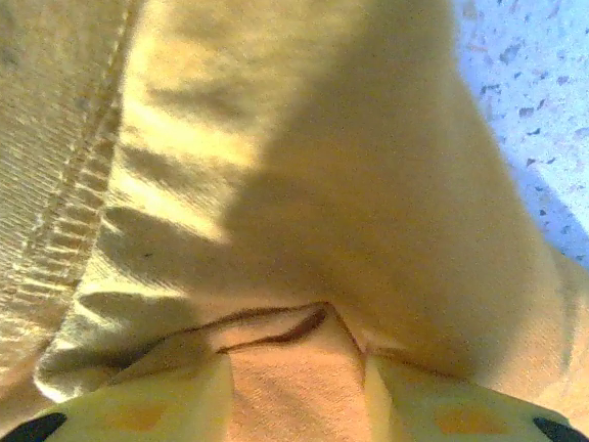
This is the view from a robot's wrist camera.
### Between the spot at <436, 80> and the t-shirt @ <373, 188>, what's the distance? Give it in cm.
2.4

### The t-shirt @ <373, 188> — depth? Give it in cm.
8.3

### I'd like the distance from the camera to the spot at <211, 123>. Give it in cm.
7.3

### is the camera less than 10 centimetres away from the spot at <374, 411>
Yep.

### Quick one: depth of the spot at <436, 80>? Give it in cm.
7.7

### The spot at <583, 13> — depth? Give it in cm.
8.0

